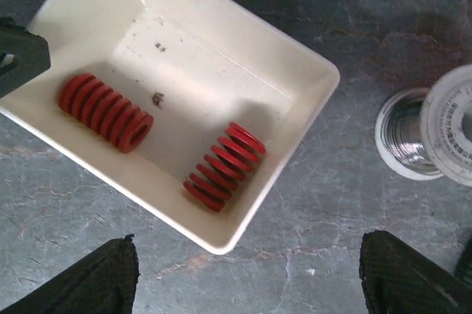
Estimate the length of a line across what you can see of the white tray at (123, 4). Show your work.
Physical size ≈ 14.5 cm
Edges: (40, 10), (283, 165)
Apparent size = sqrt((283 - 40)^2 + (165 - 10)^2) = 288 px
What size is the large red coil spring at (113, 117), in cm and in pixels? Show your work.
Physical size ≈ 5.7 cm
Edges: (66, 84), (143, 138)
Apparent size = sqrt((143 - 66)^2 + (138 - 84)^2) = 94 px
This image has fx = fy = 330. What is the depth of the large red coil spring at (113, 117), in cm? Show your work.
Distance = focal length * physical size / apparent size = 330 * 5.7 / 94 = 20.0 cm
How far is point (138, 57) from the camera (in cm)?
23.0
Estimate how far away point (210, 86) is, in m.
0.229
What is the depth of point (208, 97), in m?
0.228
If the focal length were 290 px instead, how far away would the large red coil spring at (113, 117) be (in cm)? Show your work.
Distance = focal length * physical size / apparent size = 290 * 5.7 / 94 = 17.6 cm
